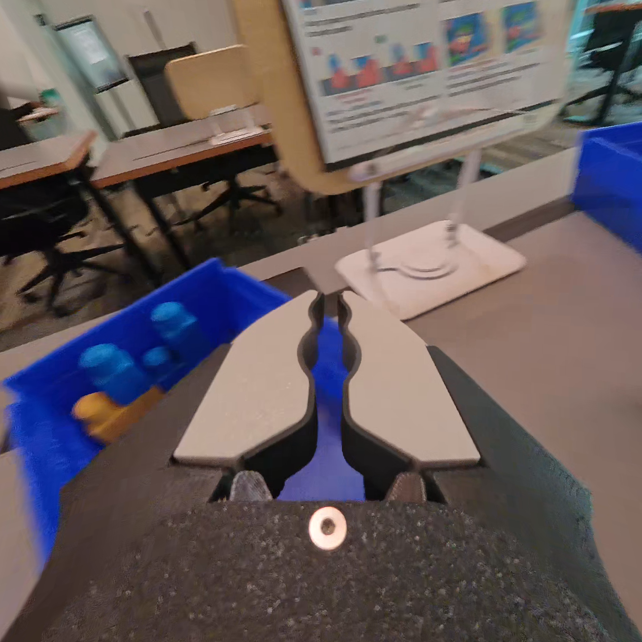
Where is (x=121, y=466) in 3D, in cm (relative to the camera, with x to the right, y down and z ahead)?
(-3.9, 2.9, 6.3)

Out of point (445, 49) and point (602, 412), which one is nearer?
point (602, 412)

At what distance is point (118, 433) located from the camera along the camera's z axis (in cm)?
30.5

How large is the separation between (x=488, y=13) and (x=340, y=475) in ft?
1.475

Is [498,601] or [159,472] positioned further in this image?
[159,472]

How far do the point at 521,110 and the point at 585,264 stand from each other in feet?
0.688

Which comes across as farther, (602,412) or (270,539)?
(602,412)

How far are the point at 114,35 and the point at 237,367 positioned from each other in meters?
7.215

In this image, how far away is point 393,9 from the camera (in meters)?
0.264

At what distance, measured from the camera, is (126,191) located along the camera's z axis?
341.1cm

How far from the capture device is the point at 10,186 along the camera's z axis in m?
1.189

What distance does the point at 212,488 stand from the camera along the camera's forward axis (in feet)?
0.194

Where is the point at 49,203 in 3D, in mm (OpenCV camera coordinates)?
(-1120, -485, 1313)

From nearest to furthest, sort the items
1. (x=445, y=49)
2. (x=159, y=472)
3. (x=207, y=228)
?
(x=159, y=472), (x=445, y=49), (x=207, y=228)

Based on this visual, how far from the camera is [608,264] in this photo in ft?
1.233

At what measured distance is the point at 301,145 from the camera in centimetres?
28.4

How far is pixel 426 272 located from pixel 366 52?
0.820 ft

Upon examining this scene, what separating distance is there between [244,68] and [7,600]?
5.433 ft

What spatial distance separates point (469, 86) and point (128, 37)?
6.996 meters

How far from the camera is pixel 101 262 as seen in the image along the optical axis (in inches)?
88.53

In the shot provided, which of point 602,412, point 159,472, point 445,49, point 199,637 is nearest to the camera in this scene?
point 199,637

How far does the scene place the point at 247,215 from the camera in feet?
7.874

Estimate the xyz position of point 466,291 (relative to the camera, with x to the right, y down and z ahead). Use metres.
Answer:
(0.186, -0.037, 0.383)
